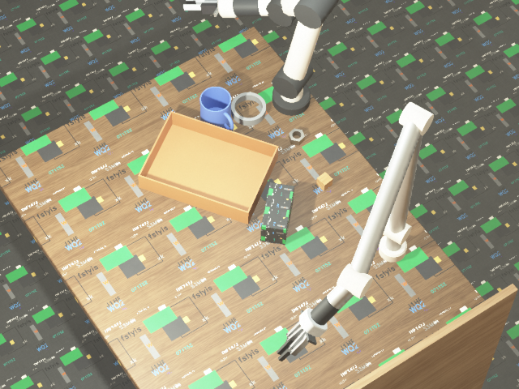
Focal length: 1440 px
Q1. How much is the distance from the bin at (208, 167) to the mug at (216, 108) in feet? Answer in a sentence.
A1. The Euclidean distance from the bin at (208, 167) to the mug at (216, 108) measures 0.6 feet.

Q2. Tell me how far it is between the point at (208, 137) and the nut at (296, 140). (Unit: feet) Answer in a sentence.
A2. The point at (208, 137) and the nut at (296, 140) sit about 0.8 feet from each other.

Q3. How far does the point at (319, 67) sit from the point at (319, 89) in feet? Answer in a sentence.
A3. The real-world distance between the point at (319, 89) and the point at (319, 67) is approximately 0.3 feet.

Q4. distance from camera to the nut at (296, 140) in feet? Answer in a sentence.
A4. The nut at (296, 140) appears at a camera distance of 12.7 feet.

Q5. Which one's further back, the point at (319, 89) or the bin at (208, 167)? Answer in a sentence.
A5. Of the point at (319, 89) and the bin at (208, 167), the one farther from the camera is the point at (319, 89).

